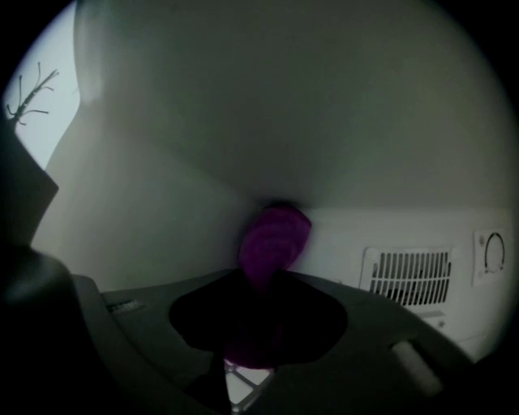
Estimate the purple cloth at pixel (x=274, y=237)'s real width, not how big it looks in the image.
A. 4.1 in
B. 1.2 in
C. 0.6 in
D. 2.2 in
D

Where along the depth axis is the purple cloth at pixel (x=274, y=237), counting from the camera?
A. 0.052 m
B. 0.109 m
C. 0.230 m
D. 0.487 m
B

